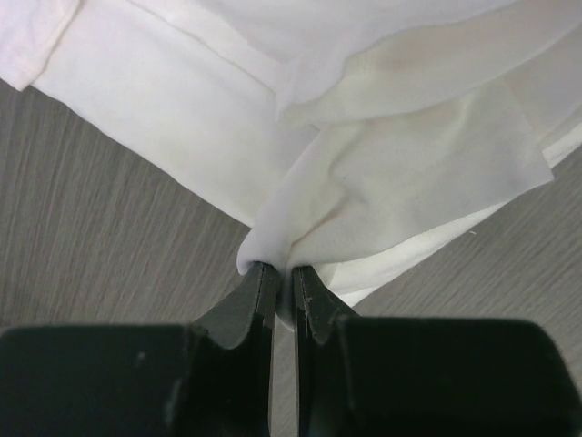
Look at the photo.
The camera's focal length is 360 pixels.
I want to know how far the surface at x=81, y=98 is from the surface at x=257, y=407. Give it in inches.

It comes to 9.1 in.

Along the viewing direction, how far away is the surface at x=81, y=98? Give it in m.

Depth: 0.224 m.

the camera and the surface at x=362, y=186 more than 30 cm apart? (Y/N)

N

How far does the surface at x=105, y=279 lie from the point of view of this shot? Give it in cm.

Around 27.7 cm.

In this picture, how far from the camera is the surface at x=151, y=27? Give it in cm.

Its depth is about 19.9 cm.

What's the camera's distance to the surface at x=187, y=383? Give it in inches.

About 1.2 in from the camera.

